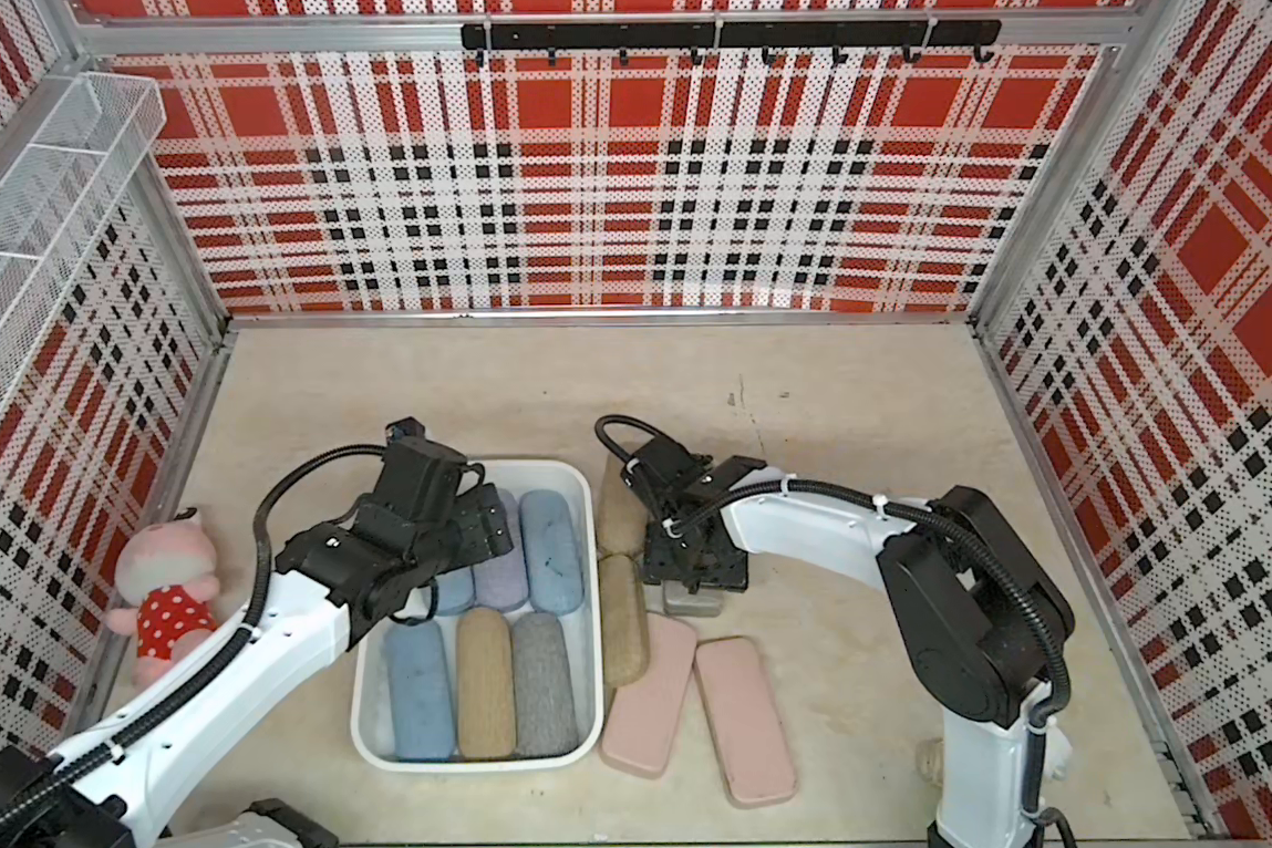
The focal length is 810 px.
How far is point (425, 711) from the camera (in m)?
0.833
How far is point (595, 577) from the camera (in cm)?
88.7
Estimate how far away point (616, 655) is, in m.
0.835
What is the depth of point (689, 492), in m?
0.730
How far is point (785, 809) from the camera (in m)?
0.801
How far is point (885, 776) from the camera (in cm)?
82.0
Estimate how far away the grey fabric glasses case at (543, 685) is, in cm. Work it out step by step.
Opposite edges: (539, 612), (547, 758)
Actual span: about 15.1 cm
Span in pixels = sqrt((547 - 539)^2 + (758 - 612)^2) = 146 px
Depth = focal length * actual span / span in pixels = 810 * 15.1 / 146 = 83.8 cm
